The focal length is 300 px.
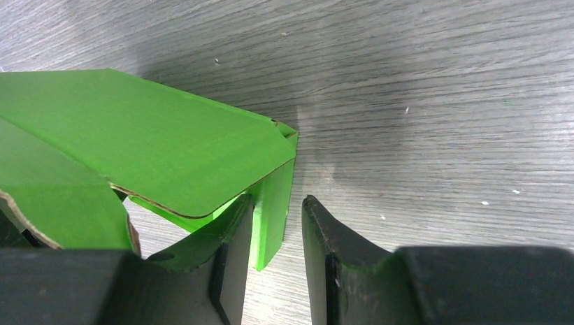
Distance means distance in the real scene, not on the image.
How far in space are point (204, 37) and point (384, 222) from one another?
137mm

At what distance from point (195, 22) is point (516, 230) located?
0.601ft

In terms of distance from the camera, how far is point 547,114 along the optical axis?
108 millimetres

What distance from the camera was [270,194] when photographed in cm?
14.7

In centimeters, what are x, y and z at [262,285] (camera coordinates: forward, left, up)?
(22.3, 1.8, -9.1)

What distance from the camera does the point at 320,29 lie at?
0.438 ft

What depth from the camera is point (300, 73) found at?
0.479ft

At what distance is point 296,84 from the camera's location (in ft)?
0.49

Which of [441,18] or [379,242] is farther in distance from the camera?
[379,242]

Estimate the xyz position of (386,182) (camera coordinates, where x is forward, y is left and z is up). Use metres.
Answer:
(0.146, -0.048, -0.009)

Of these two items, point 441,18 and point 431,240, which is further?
point 431,240

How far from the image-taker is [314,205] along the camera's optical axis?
4.98 inches

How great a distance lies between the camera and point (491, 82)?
4.40 inches

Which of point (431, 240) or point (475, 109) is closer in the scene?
point (475, 109)

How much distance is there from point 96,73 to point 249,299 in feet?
0.62

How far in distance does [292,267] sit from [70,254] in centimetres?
17.8

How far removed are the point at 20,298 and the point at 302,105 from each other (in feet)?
0.44

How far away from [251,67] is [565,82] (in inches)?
4.99

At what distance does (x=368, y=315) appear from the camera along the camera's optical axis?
48 millimetres

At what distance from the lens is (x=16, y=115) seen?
0.319ft

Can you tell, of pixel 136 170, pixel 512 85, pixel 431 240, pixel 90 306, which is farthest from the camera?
pixel 431 240

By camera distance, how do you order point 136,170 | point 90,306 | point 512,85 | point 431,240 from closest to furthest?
point 90,306 < point 136,170 < point 512,85 < point 431,240

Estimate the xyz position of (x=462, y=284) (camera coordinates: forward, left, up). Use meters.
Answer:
(0.032, -0.019, -0.013)
